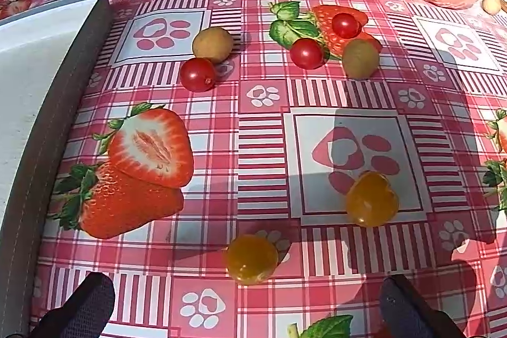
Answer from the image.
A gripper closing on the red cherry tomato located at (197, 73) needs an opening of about 2.2 cm.
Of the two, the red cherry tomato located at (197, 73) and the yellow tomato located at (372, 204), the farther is the red cherry tomato.
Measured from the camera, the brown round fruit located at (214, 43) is 18.9 cm away.
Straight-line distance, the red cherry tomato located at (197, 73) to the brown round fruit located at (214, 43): 2.7 cm.
